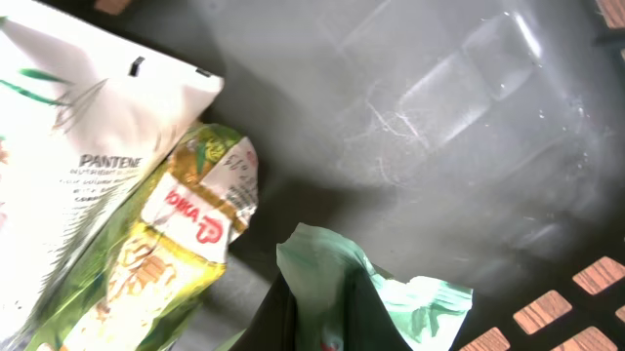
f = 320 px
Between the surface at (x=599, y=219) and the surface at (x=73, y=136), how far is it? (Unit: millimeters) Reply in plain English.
Going straight from the surface at (x=73, y=136) to the surface at (x=599, y=219) covers 239 mm.

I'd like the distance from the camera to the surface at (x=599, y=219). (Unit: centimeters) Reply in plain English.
From where the picture was taken, the surface at (x=599, y=219) is about 16.7 cm away.

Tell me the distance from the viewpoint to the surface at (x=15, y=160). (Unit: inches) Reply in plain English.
From the lens, the surface at (x=15, y=160) is about 3.6 in away.

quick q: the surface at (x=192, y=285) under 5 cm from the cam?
No.

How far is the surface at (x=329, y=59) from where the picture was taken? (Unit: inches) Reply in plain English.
The surface at (x=329, y=59) has a depth from the camera of 5.5 in.

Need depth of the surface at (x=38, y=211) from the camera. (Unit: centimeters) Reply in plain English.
The estimated depth of the surface at (x=38, y=211) from the camera is 10.0 cm.

